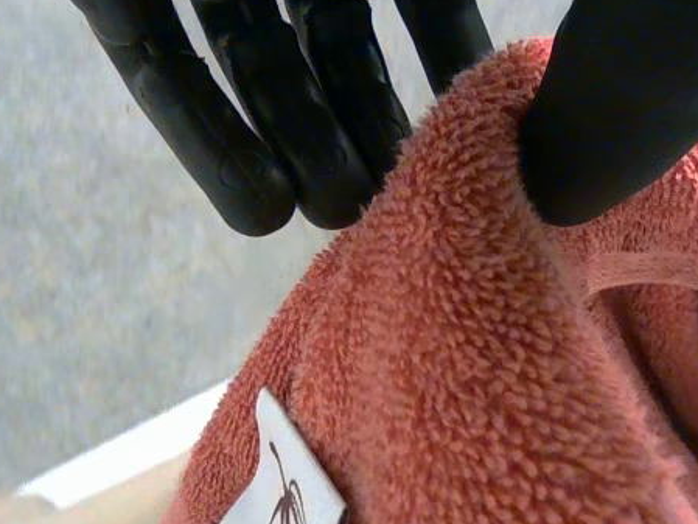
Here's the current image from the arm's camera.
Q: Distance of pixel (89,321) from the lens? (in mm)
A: Estimated at 672 millimeters.
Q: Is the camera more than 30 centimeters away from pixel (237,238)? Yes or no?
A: Yes.
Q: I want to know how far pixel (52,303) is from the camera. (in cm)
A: Roughly 65.7 centimeters from the viewpoint.
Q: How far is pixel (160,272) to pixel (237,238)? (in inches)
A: Best guess: 3.5 inches.
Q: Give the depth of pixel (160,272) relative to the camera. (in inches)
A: Somewhere near 27.1 inches.
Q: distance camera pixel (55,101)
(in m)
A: The camera is 0.624 meters from pixel (55,101).
